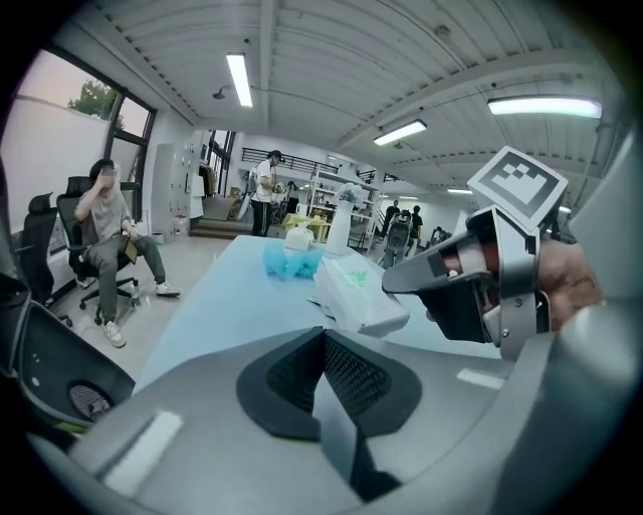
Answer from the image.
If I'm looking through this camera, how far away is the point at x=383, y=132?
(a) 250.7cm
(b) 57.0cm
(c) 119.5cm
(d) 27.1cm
a
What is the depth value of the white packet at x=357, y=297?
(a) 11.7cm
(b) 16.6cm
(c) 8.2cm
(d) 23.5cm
b
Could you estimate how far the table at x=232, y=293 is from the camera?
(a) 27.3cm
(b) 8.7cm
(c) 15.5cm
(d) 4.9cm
a
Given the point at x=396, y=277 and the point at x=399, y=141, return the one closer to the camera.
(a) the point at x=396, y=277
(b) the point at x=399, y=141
a
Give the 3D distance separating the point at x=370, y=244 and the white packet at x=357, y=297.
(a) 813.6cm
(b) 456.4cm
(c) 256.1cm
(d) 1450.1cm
b
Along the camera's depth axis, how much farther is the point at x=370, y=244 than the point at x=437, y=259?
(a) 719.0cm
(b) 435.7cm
b
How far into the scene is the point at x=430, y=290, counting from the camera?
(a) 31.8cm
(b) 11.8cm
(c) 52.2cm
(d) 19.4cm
b
